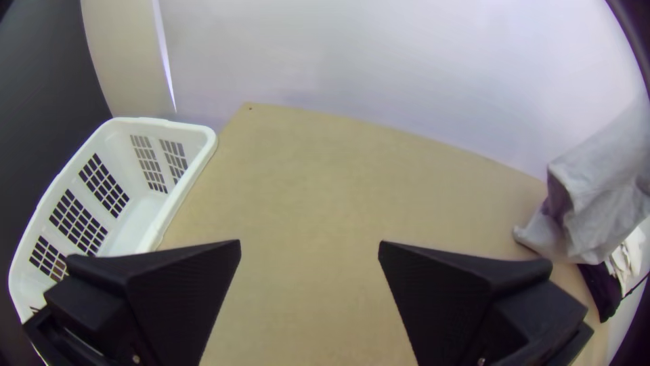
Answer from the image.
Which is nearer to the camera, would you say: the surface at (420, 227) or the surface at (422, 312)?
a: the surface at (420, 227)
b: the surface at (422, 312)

b: the surface at (422, 312)

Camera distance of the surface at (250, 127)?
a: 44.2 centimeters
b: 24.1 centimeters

a: 44.2 centimeters

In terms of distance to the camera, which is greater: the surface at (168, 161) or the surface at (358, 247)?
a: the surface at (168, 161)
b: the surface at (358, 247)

a: the surface at (168, 161)

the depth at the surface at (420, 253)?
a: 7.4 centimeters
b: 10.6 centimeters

a: 7.4 centimeters

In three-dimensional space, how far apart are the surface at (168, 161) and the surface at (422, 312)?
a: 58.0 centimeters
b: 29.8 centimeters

a: 58.0 centimeters

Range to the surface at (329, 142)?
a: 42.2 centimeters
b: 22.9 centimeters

a: 42.2 centimeters

